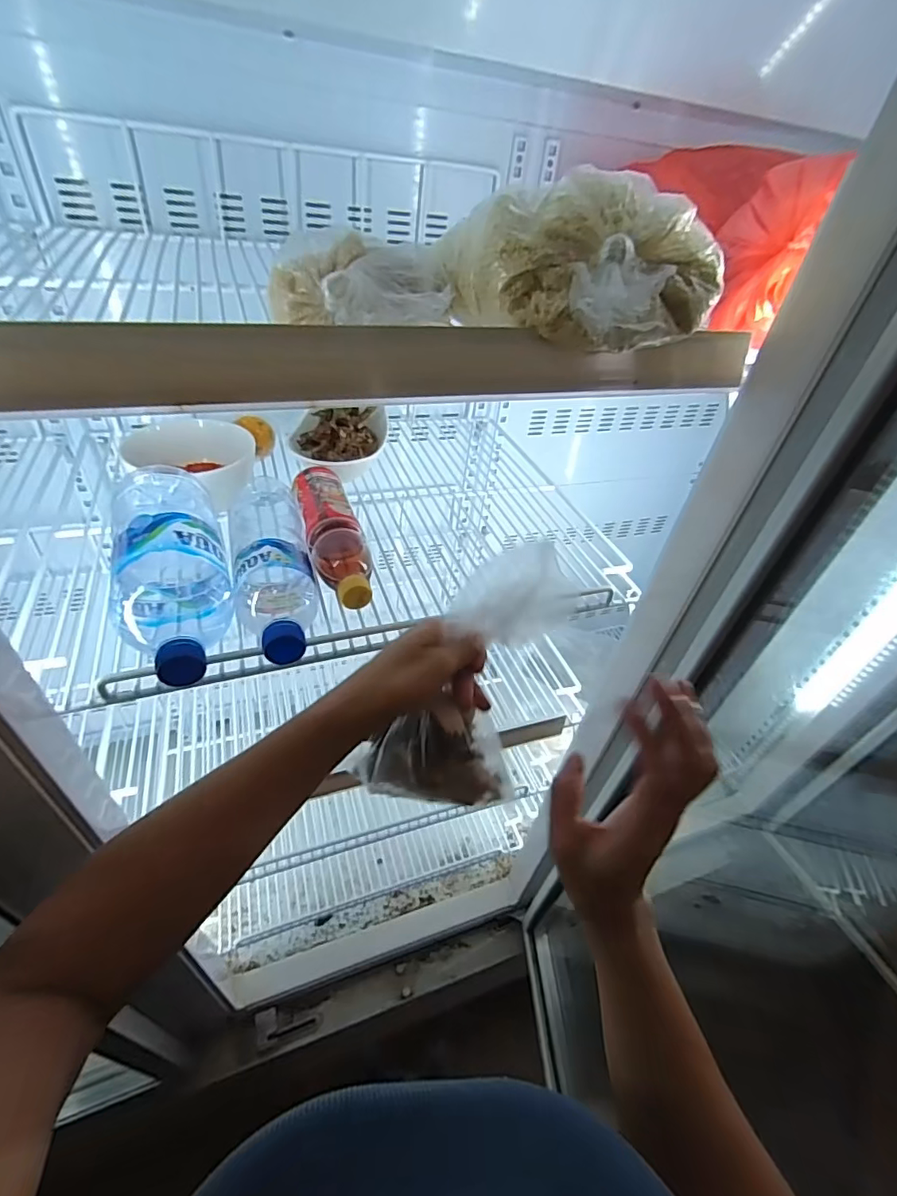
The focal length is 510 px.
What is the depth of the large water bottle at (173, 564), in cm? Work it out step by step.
Opposite edges: (170, 467), (168, 687)
Actual size ~ 18.4 cm
Size in pixels = sqrt((170 - 168)**2 + (687 - 467)**2) = 220 px
Depth = focal length * actual size / size in pixels = 510 * 18.4 / 220 = 42.7 cm
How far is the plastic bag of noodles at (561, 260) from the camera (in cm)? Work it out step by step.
Opposite edges: (434, 245), (724, 272)
Actual size ~ 18.4 cm
Size in pixels = sqrt((724 - 434)**2 + (272 - 245)**2) = 291 px
Depth = focal length * actual size / size in pixels = 510 * 18.4 / 291 = 32.2 cm
